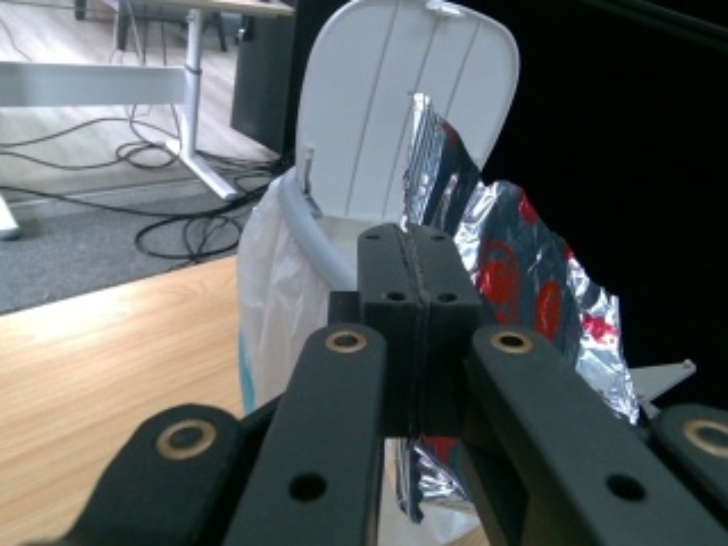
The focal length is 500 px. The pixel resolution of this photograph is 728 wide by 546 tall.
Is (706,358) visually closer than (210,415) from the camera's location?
No

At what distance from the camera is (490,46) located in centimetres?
33.8

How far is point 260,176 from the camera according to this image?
2194mm

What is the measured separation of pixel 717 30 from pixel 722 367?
26.64 inches

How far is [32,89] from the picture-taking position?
1.616 meters

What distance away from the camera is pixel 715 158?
97.3 cm

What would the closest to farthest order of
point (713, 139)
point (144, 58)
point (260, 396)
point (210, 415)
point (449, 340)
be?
point (210, 415) → point (449, 340) → point (260, 396) → point (713, 139) → point (144, 58)

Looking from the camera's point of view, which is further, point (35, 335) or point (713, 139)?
point (713, 139)

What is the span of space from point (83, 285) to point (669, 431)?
5.193 ft

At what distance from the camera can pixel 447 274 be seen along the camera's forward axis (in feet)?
0.324

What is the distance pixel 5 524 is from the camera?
0.345m

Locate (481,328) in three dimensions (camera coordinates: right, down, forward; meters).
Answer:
(0.020, 0.009, 0.084)

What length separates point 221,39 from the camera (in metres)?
3.628

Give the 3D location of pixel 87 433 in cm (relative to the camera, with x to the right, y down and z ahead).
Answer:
(-23.1, 13.4, 41.2)

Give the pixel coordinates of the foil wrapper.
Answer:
(522, 283)

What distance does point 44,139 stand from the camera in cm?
197.0

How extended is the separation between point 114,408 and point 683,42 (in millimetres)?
1165
